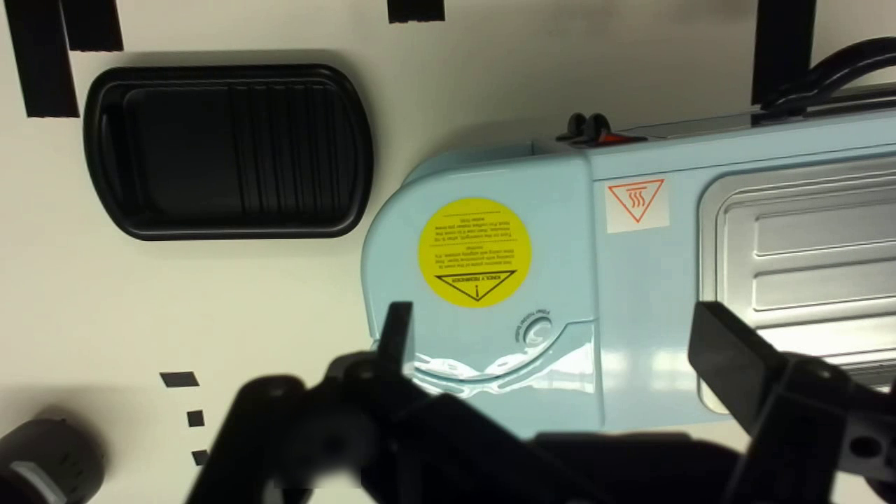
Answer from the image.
[request] Let me know whether the yellow round sticker exceeds 1 in in width. Yes or no?
[reply] yes
[request] At what distance from the camera does the small round button appear (inches)? A rough figure will do.
[reply] 12 in
